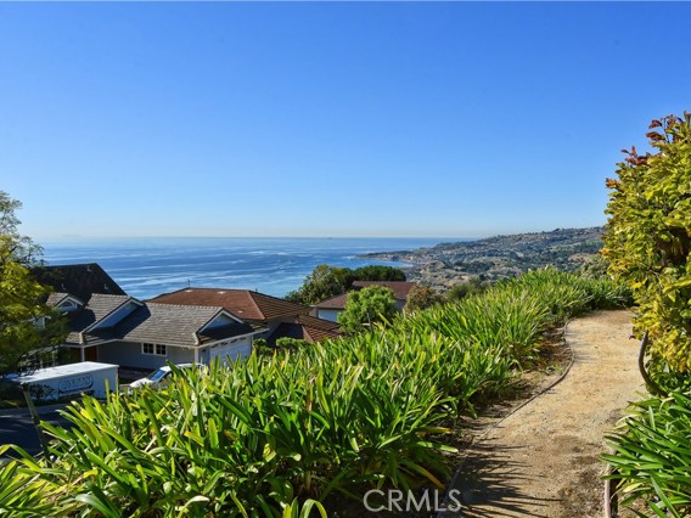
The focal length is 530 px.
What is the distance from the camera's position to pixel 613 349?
7664 millimetres

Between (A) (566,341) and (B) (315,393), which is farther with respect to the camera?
(A) (566,341)

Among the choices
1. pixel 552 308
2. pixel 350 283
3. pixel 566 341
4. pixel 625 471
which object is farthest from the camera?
pixel 350 283

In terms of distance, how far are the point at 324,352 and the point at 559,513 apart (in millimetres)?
2807

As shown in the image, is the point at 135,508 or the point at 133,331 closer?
the point at 135,508

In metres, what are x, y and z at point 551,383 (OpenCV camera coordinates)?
(2.41, 1.46, 6.17)

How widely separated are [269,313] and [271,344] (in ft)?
12.3

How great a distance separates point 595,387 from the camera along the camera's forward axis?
5894 millimetres

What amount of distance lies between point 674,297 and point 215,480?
2620mm

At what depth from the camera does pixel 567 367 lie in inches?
267

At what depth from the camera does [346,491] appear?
10.8ft

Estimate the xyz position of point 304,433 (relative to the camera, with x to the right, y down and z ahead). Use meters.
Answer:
(-0.25, 1.07, 3.25)

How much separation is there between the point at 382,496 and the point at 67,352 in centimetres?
2942

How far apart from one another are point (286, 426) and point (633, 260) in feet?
7.64

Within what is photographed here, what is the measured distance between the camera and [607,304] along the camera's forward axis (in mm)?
11328

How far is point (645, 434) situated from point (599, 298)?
8.74 metres

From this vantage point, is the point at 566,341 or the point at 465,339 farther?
the point at 566,341

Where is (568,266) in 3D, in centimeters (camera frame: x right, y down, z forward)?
(551, 20, 1304)

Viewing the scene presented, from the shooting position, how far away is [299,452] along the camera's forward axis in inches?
126

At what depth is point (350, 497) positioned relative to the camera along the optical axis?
3437 mm

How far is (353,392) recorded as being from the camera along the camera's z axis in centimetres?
359

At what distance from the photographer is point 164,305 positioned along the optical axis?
31.7 m

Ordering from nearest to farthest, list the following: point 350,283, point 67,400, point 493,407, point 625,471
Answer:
point 625,471 → point 493,407 → point 67,400 → point 350,283
